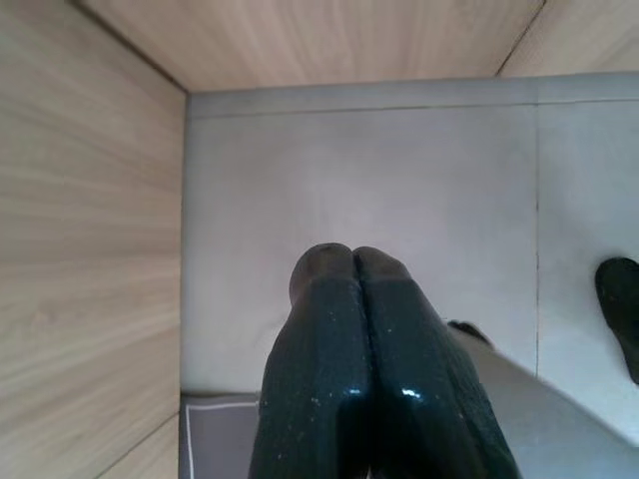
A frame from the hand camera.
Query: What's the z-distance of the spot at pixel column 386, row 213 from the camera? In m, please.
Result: 0.634
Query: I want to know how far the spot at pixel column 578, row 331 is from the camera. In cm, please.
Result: 59.1
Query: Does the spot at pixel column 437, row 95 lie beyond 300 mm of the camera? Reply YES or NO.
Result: YES
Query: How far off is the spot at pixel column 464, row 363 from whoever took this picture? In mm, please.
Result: 63
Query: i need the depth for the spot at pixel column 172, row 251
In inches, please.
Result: 24.8
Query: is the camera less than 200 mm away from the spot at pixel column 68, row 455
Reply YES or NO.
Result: NO
